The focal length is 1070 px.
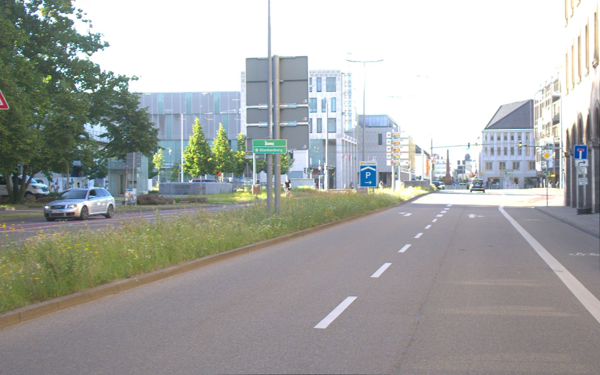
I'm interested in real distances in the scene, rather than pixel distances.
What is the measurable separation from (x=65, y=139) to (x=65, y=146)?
1.86 ft

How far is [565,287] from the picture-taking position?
15665 mm

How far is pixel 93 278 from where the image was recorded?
13.4 metres

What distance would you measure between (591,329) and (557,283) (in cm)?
507

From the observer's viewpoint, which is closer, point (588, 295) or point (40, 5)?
point (588, 295)

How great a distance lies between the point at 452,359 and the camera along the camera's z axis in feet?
30.4

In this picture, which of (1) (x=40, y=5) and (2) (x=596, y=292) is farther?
(1) (x=40, y=5)

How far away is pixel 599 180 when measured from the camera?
4554cm

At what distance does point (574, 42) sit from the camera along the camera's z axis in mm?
60956

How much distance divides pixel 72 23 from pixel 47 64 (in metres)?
3.07

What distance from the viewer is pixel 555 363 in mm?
9176

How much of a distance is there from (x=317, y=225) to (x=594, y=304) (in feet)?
56.0

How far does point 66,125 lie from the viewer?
190 ft

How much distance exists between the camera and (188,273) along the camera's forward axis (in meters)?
16.4

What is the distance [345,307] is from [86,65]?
55.2 m

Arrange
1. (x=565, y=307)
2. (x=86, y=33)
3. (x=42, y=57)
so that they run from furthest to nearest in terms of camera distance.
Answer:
(x=42, y=57) > (x=86, y=33) > (x=565, y=307)

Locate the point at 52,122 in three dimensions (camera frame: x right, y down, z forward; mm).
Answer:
(-13681, -3396, 59745)

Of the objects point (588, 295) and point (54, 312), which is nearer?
point (54, 312)

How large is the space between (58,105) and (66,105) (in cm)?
419

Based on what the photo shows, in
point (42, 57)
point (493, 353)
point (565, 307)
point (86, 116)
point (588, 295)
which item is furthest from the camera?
point (42, 57)

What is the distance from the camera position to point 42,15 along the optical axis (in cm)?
6665

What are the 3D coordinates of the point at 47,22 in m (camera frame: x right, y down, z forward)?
(-15.60, -9.94, 66.70)

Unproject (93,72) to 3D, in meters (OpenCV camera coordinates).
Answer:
(-14.27, -7.73, 74.65)
